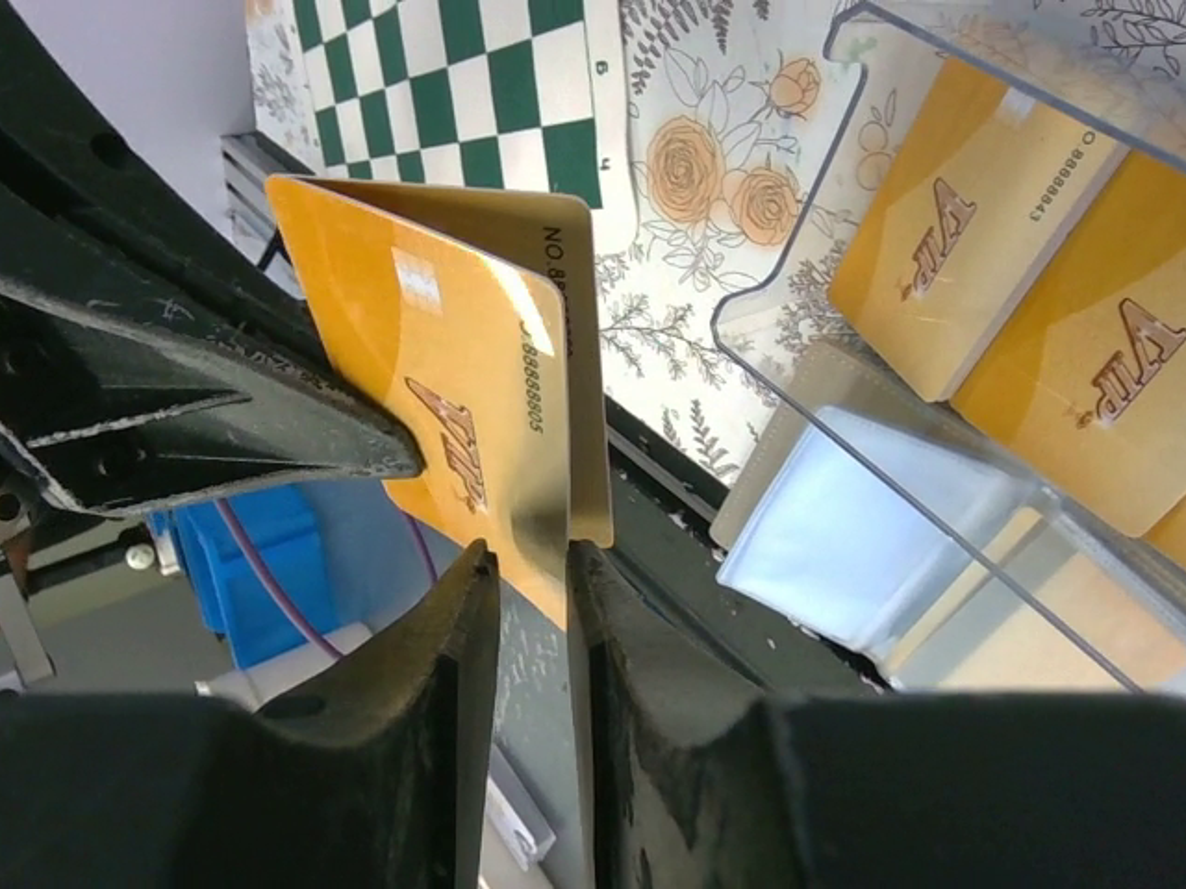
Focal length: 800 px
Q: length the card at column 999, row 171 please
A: 7.6 centimeters
